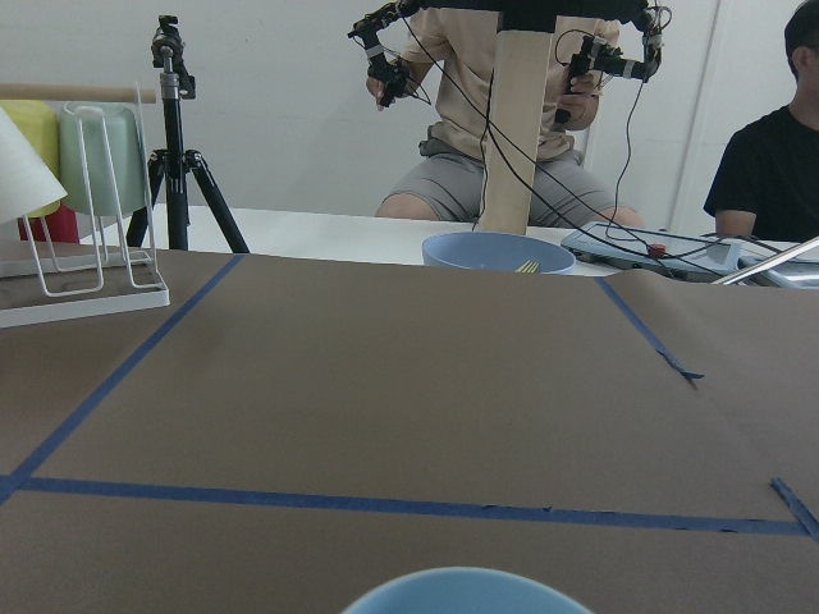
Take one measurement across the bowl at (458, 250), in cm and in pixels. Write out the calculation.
Actual span ≈ 19.7 cm
Opposite edges: (422, 248), (572, 254)
Span in the image = √((572 - 422)² + (254 - 248)²) = 150 px
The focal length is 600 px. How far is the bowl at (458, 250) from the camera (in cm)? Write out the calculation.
Distance from the camera = focal length × actual span / span in the image = 600 × 19.7 / 150 = 78.8 cm
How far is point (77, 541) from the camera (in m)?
0.262
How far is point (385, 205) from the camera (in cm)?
139.8
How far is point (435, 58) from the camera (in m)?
1.587
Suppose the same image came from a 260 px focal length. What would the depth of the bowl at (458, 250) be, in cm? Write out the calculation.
Distance from the camera = focal length × actual span / span in the image = 260 × 19.7 / 150 = 34.1 cm
